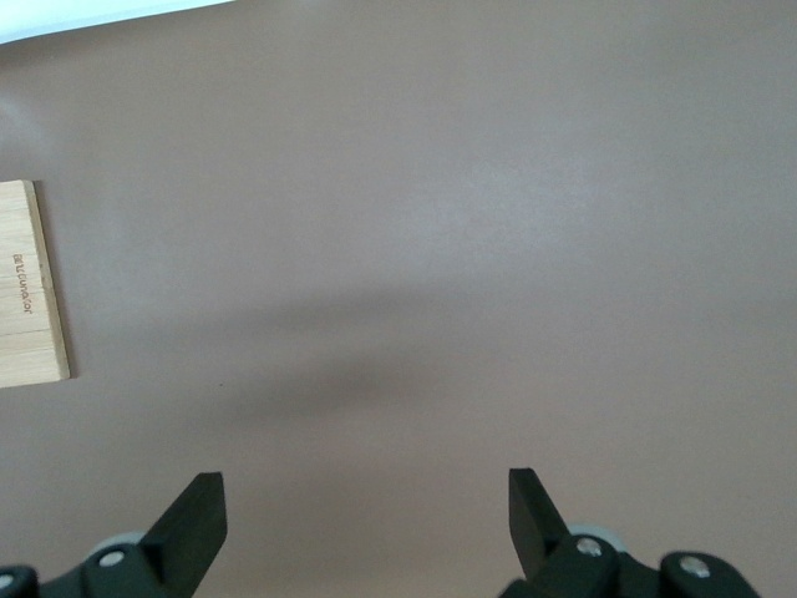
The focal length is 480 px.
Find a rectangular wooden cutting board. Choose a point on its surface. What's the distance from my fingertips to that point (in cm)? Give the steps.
Where the fingertips would meet: at (369, 476), depth ≈ 16.4 cm
Rectangular wooden cutting board: at (31, 336), depth ≈ 56.2 cm
Ahead = object depth − fingertip depth = 56.2 − 16.4 = 39.8 cm
Right of the fingertips ≈ -42.5 cm
Down from the fingertips ≈ -1.7 cm
Total distance = √(ahead² + right² + down²) = √(39.8² + (-42.5)² + (-1.7)²) = 58.3 cm
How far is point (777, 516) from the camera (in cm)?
55.6
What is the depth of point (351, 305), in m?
0.556
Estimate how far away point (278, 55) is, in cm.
52.9
